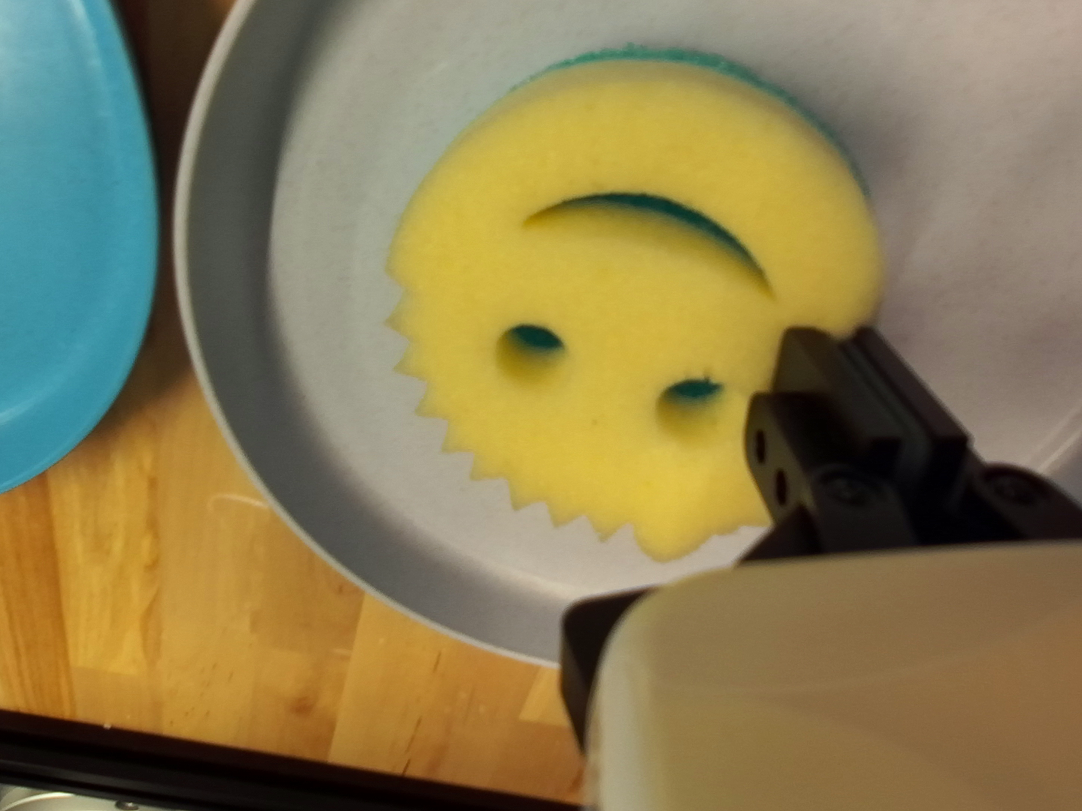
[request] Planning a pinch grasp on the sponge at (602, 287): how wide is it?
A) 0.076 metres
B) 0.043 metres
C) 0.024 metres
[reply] A
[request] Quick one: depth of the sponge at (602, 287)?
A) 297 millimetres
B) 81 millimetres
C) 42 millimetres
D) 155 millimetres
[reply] D
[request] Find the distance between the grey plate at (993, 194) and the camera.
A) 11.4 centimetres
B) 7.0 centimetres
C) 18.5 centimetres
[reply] C
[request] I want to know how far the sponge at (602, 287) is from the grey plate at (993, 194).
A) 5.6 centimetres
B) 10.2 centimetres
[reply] B
